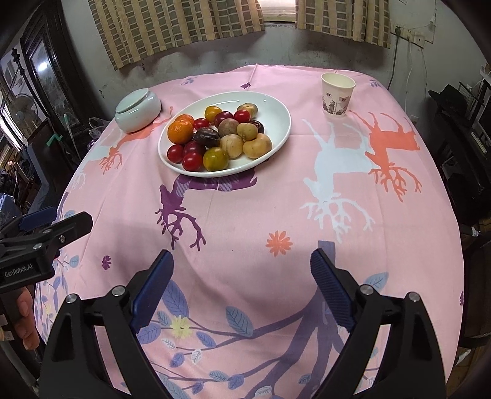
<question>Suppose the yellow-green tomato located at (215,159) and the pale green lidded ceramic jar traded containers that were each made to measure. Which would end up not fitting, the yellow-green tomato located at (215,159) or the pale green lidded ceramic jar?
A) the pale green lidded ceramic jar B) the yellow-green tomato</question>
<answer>A)</answer>
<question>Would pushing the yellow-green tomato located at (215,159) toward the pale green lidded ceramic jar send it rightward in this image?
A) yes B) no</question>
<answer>B)</answer>
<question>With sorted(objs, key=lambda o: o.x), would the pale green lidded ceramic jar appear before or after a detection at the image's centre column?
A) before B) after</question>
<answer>A)</answer>
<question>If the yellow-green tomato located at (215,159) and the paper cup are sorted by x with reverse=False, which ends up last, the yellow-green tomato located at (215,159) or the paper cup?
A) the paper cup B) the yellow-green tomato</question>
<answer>A)</answer>
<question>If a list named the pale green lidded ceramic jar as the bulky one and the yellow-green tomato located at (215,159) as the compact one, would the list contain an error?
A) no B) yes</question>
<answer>A)</answer>
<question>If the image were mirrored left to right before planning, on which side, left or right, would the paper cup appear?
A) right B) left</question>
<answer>B)</answer>
